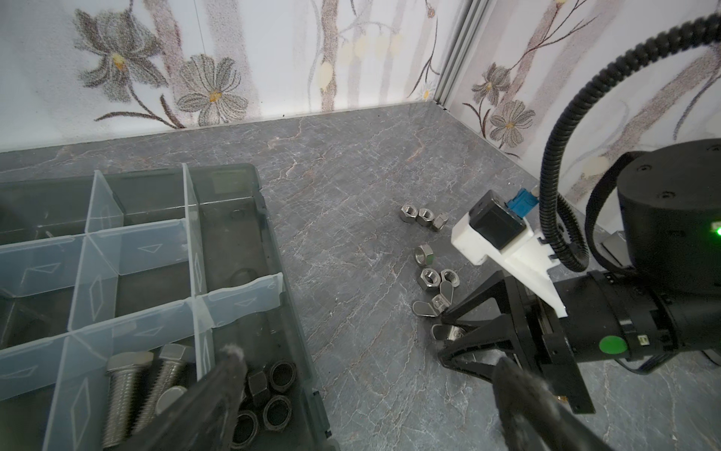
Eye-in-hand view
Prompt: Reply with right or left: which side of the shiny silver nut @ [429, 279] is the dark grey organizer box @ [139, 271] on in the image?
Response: Left

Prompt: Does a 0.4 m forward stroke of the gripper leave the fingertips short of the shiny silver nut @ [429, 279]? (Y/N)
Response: N

